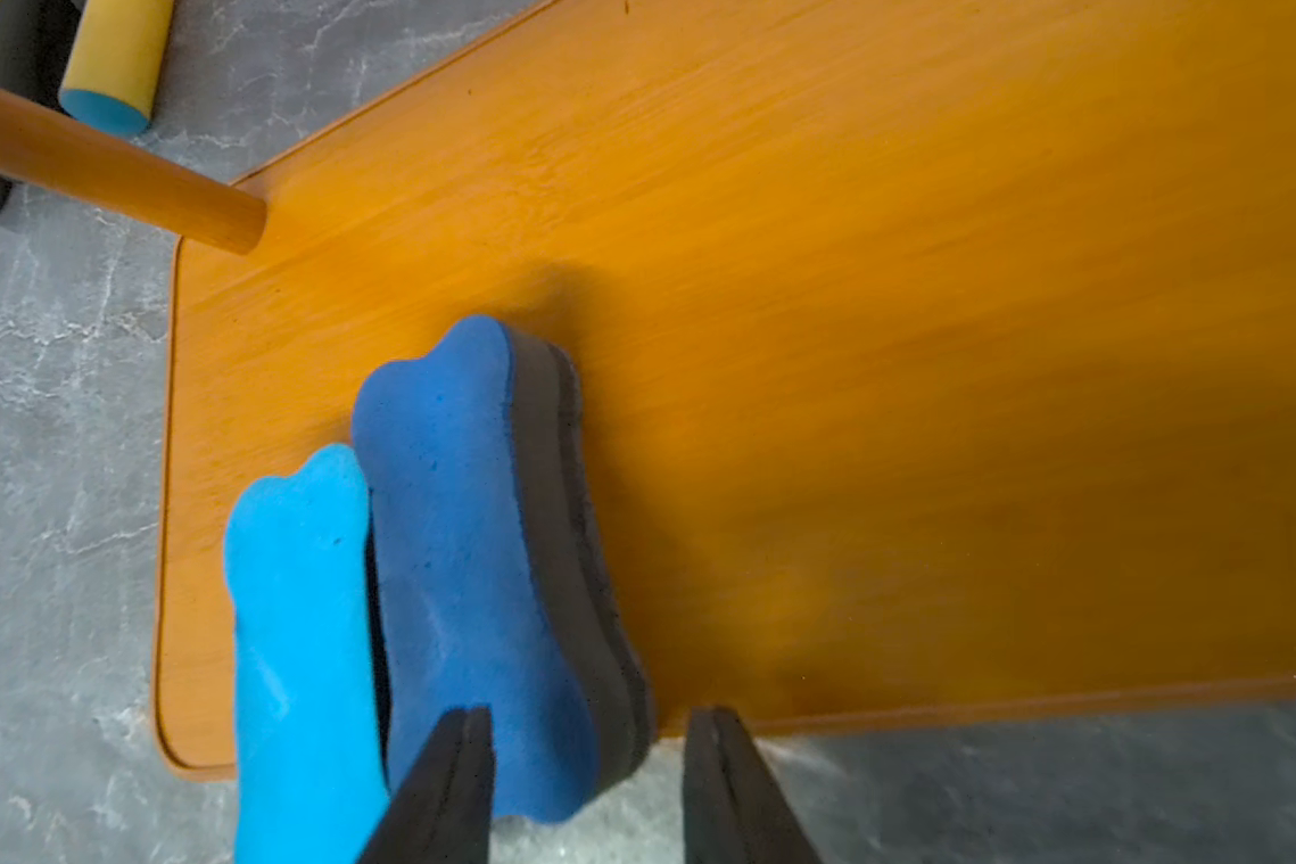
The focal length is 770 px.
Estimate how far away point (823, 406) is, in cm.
12.1
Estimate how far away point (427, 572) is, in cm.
12.1
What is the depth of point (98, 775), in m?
0.20
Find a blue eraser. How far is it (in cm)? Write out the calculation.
Pixel: (494, 585)
Opposite edges: (378, 583), (601, 560)
Apparent size = √((601 − 378)² + (583 − 560)²) = 224 px
True size ≈ 3.6 cm
Distance = focal length × true size ÷ apparent size = 770 × 3.6 ÷ 224 = 12.4 cm
